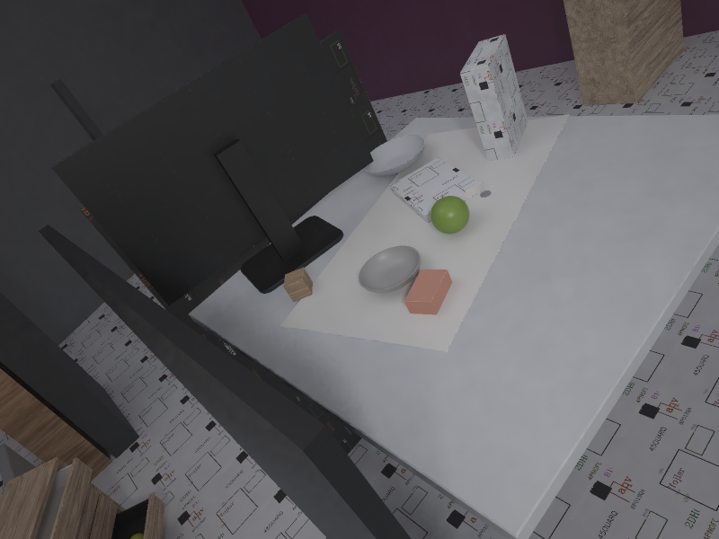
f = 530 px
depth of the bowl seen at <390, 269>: 98 centimeters.
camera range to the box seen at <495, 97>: 103 centimeters.
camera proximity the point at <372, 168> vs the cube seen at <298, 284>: The cube seen at <298, 284>.
